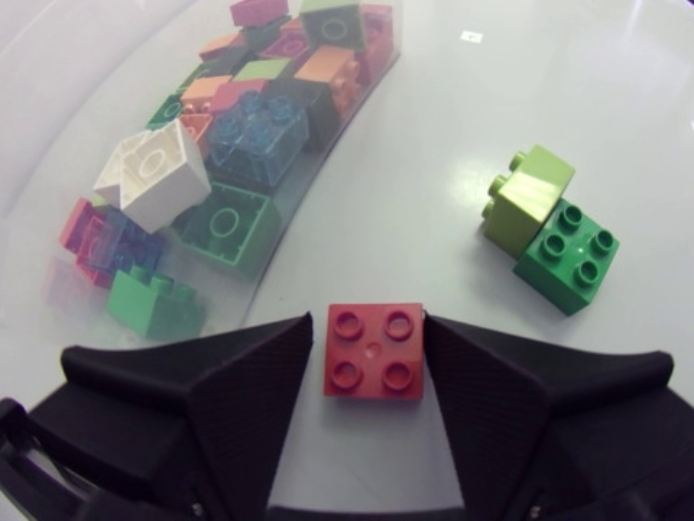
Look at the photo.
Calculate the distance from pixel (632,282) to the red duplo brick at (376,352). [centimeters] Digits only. 11.6
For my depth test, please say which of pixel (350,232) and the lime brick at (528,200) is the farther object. pixel (350,232)
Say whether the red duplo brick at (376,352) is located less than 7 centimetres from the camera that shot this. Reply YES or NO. NO
